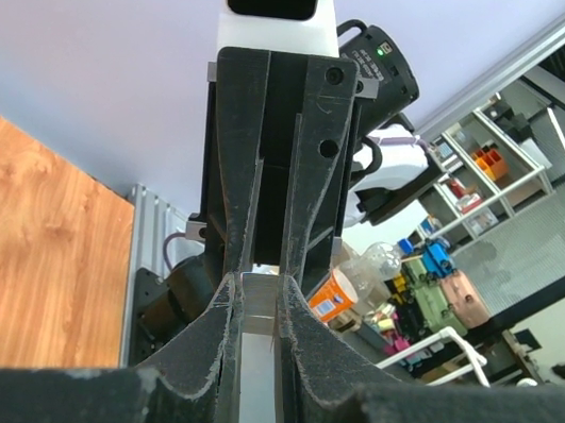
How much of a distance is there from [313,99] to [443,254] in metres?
3.96

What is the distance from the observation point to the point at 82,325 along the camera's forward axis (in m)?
0.54

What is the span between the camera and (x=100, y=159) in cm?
79.8

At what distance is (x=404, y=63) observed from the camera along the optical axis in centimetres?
28.2

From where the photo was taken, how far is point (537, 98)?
14.899 feet

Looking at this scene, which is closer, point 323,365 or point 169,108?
point 323,365

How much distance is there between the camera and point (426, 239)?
12.948ft

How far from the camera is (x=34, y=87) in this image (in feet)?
2.28

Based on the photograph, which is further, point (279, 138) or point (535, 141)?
point (535, 141)

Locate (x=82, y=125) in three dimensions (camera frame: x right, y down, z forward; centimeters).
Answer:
(-33.1, -14.2, 75.0)

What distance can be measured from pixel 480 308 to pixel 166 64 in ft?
11.88

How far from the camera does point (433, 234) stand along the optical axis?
424.3cm

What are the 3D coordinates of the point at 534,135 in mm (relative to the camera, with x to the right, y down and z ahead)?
(2372, -715, 4439)

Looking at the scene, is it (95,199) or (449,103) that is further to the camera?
(449,103)

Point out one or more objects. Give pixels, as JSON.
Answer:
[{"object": "strip", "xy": [260, 373]}]

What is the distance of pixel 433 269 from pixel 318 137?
12.899 feet

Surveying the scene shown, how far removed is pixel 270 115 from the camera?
0.688ft

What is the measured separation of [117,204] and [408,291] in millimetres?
3474
